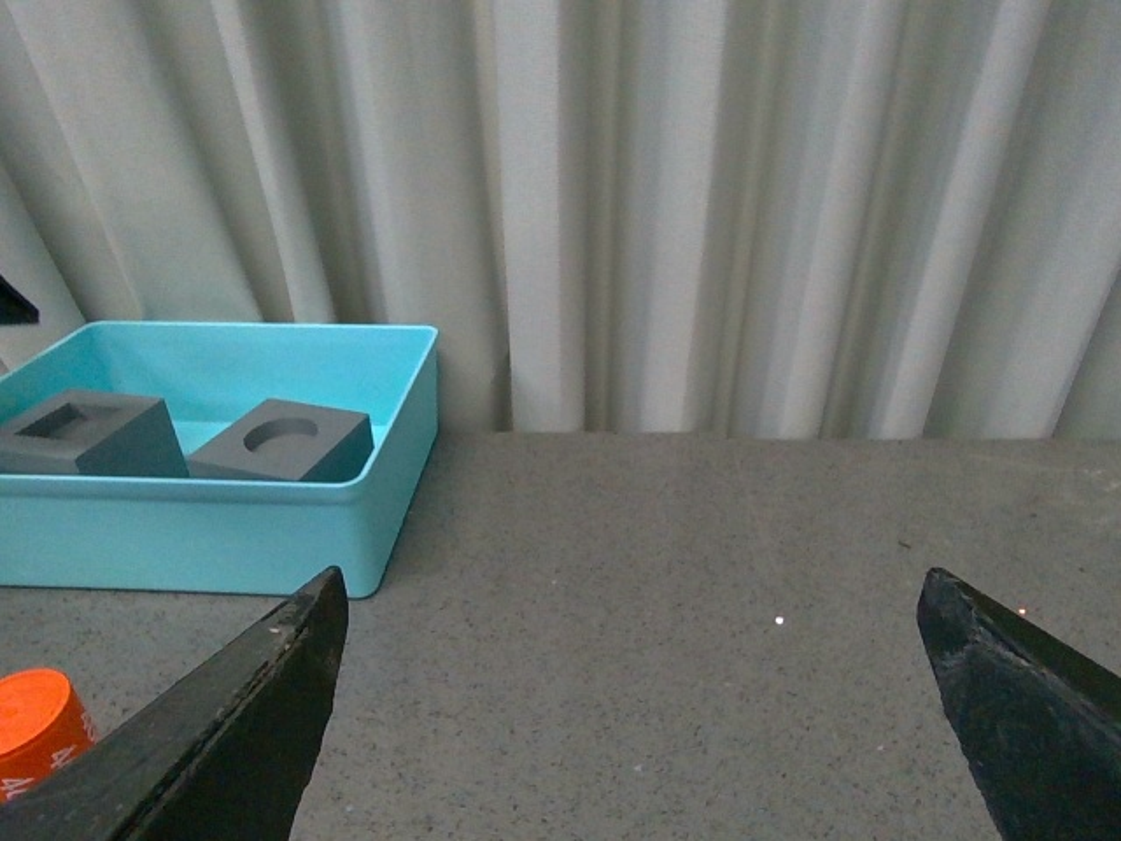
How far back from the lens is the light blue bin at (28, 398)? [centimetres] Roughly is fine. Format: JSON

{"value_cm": 55}

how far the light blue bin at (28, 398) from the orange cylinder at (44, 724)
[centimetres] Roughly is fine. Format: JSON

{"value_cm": 36}

